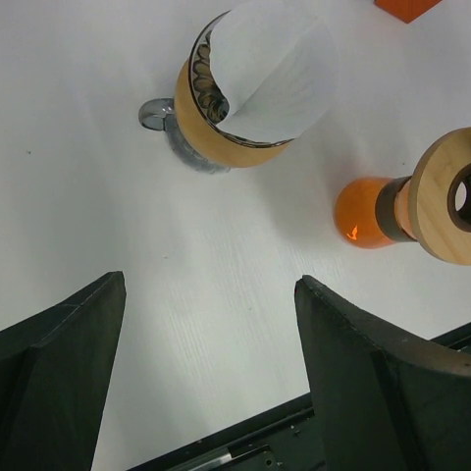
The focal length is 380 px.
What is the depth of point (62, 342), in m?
0.09
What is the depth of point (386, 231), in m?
0.39
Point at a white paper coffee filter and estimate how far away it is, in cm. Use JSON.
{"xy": [273, 49], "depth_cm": 31.0}
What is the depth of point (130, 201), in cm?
43.9
